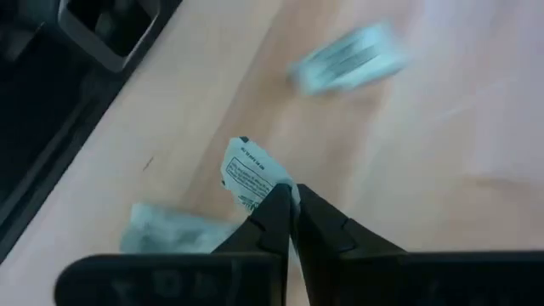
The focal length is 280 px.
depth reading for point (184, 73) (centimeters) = 16.2
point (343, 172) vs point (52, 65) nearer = point (343, 172)
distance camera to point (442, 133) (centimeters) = 13.4
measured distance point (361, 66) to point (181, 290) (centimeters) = 14.2
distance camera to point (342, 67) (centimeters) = 14.7
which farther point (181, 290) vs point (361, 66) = point (361, 66)
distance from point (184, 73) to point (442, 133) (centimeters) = 14.1
